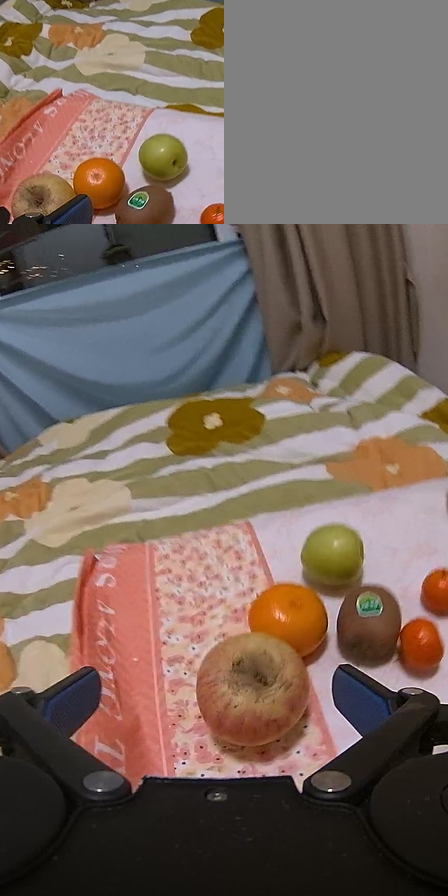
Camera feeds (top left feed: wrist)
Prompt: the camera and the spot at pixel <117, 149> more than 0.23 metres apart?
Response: Yes

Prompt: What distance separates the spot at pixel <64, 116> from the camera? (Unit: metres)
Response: ~0.470 metres

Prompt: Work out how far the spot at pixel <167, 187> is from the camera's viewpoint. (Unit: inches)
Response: ~12.9 inches

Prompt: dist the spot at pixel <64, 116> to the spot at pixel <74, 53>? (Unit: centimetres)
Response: ~61.6 centimetres

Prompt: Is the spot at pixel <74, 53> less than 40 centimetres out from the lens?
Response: No

